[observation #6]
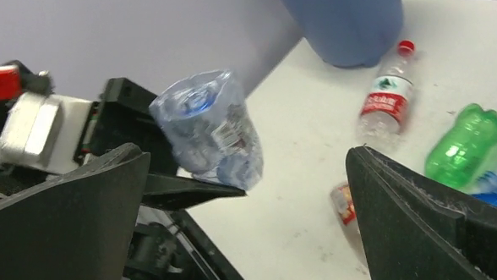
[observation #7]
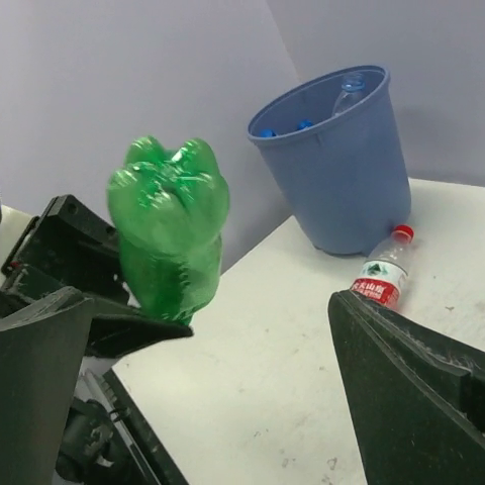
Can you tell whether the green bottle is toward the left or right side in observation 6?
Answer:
right
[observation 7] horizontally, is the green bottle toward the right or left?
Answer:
left
